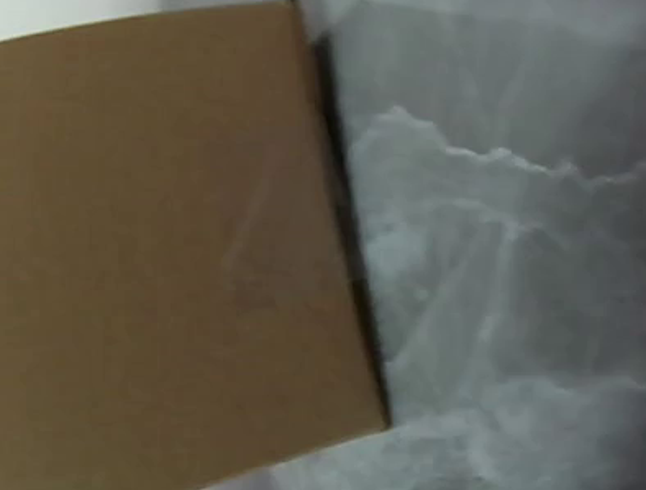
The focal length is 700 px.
The spot at pixel (222, 281) or the spot at pixel (464, 202): which one is nearer the camera? Reply in plain English.
Of the spot at pixel (222, 281) and the spot at pixel (464, 202), the camera is closer to the spot at pixel (464, 202).
Say the depth of the spot at pixel (427, 167). Reply in plain English.
Relative to the camera, the spot at pixel (427, 167) sits at a depth of 16.1 centimetres.
Give the 3D distance separating the spot at pixel (438, 444) and the spot at pixel (427, 167). Reply in plain English.
The real-world distance between the spot at pixel (438, 444) and the spot at pixel (427, 167) is approximately 7.0 centimetres.
quick q: the spot at pixel (438, 444) under 10 centimetres from the cam?
no
the spot at pixel (366, 0) further from lens than the spot at pixel (620, 361)
yes
